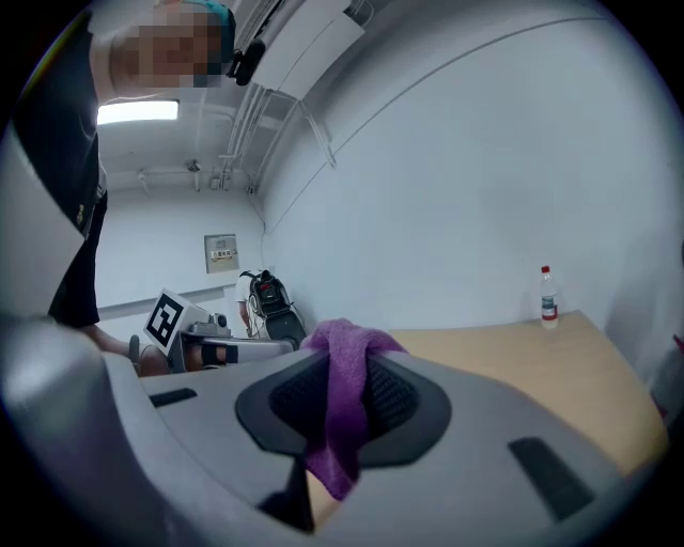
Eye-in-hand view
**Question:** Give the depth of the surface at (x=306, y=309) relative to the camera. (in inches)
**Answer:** 69.4

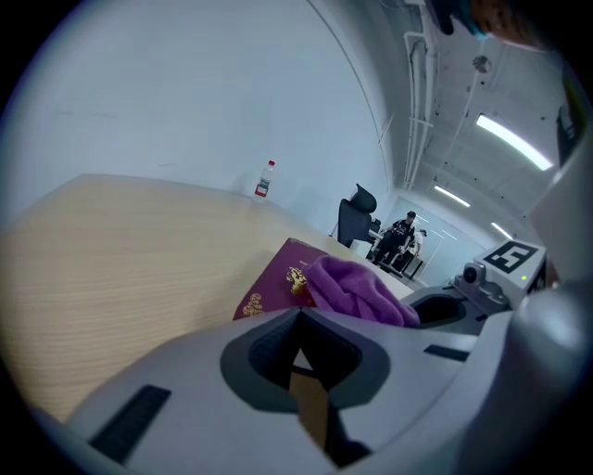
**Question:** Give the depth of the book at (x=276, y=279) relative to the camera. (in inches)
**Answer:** 6.4

